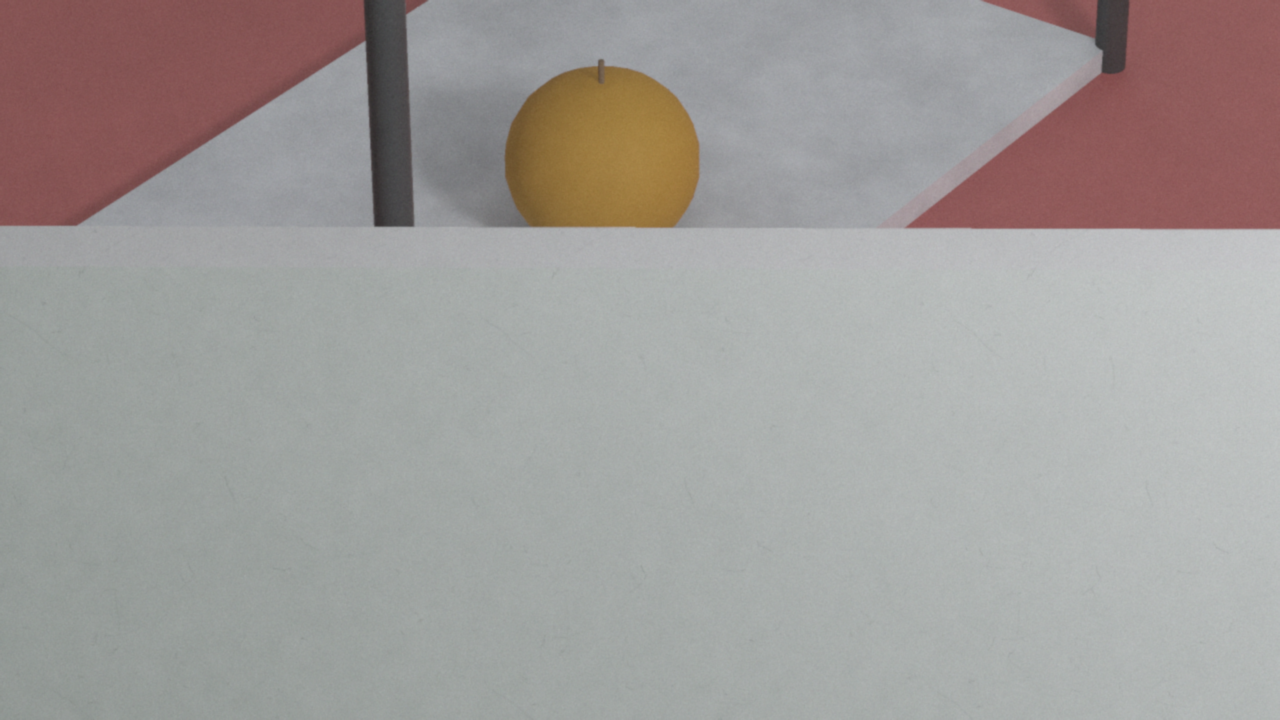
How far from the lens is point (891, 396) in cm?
117.6

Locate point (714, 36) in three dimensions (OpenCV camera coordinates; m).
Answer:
(0.033, -0.144, 1.971)

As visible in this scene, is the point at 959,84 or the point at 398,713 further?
the point at 959,84

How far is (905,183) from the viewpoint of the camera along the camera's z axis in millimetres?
1866

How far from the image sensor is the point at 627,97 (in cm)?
178.4

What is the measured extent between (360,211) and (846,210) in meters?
0.203

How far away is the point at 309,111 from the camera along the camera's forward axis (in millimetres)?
1919

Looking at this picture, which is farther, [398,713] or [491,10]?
[491,10]

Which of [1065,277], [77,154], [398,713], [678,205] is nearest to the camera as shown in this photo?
[1065,277]

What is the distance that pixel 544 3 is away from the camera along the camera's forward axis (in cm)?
199.7

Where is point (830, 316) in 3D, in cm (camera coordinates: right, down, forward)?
(5.0, -1.1, 116.2)

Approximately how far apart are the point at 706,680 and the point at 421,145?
0.698m

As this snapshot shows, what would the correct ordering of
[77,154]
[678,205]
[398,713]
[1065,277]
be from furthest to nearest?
[77,154], [678,205], [398,713], [1065,277]

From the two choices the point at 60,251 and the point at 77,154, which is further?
the point at 77,154

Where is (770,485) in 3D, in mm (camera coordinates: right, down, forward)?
(35, 34, 1193)

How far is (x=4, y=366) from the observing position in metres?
1.175

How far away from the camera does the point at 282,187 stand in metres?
1.866

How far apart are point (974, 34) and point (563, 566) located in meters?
0.807

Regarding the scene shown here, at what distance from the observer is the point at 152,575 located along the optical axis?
1.213 metres

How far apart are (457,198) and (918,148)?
0.654ft

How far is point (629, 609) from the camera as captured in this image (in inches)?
47.90

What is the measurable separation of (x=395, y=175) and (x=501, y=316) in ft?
1.192

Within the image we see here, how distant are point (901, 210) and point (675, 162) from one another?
0.117m
